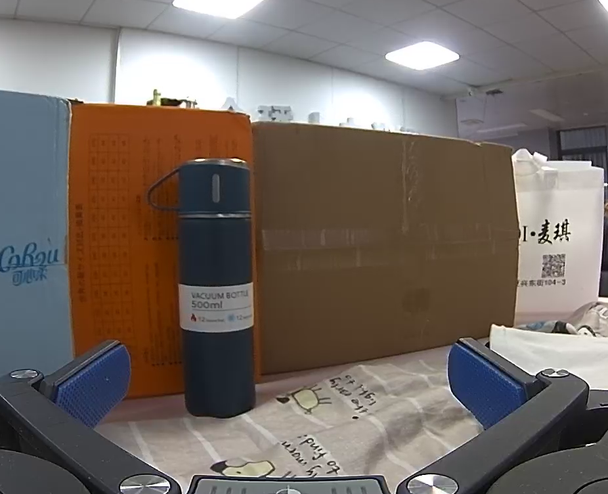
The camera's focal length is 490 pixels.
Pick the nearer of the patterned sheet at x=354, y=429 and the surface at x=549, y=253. patterned sheet at x=354, y=429
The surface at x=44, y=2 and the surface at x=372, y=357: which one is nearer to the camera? surface at x=372, y=357
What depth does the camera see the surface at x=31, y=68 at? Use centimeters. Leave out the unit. 321.8
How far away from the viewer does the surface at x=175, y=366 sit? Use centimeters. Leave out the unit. 45.6
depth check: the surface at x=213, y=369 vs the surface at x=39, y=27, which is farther surface at x=39, y=27
